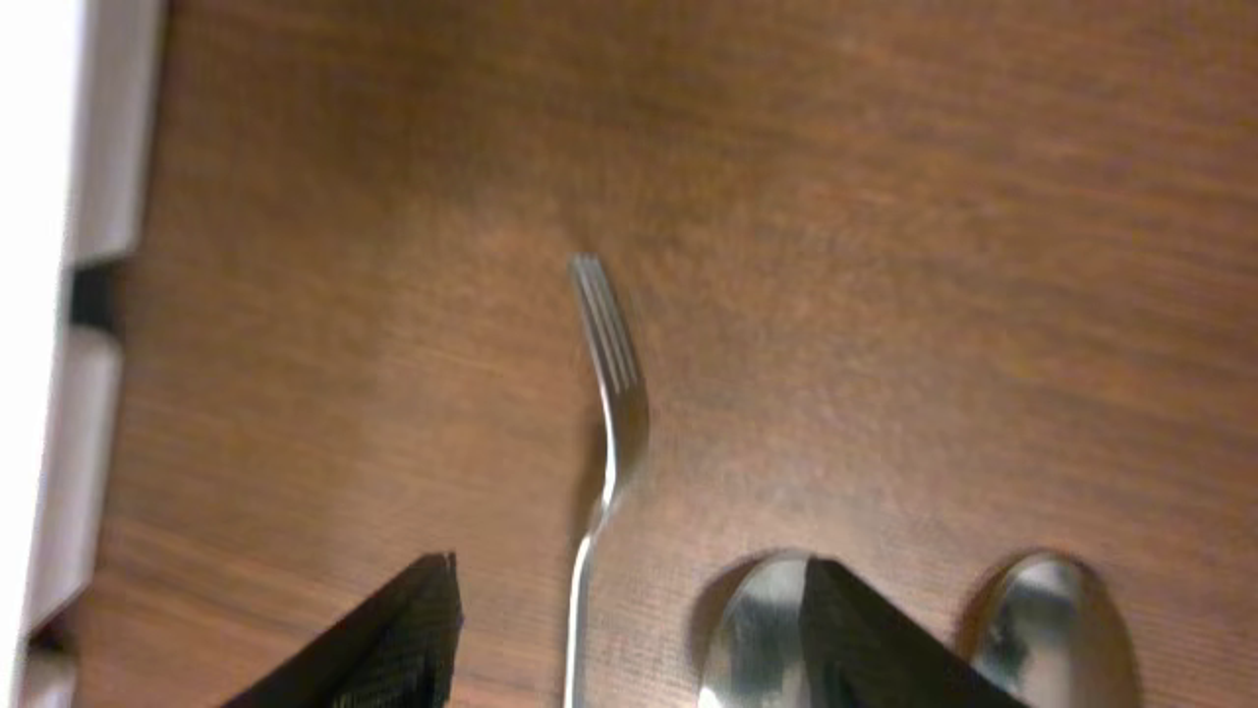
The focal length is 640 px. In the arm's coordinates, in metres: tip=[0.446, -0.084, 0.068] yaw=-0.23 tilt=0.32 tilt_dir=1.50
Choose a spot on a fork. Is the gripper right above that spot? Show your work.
Fork: pixel (622, 386)
Going straight down, the gripper lands at: (639, 449)
Error right in the image ~ -0.005 m
Error up in the image ~ 0.016 m
Image right, in the arm's axes = (cos(yaw), sin(yaw)) = (cos(-0.23), sin(-0.23)) = (0.974, -0.228)
Image up, in the arm's axes = (-sin(yaw), cos(yaw)) = (0.228, 0.974)
Move = error right * image right + error up * image up = -0.005 * (0.974, -0.228) + 0.016 * (0.228, 0.974) = (-0.001, 0.017) m
Goal = tip + move = (0.446, -0.084) + (-0.001, 0.017) = (0.445, -0.067) m
Distance to move = sqrt((-0.001)**2 + 0.017**2) = 0.017 m
Lined up (within 0.02 m)? 0.017 < 0.02, so yes
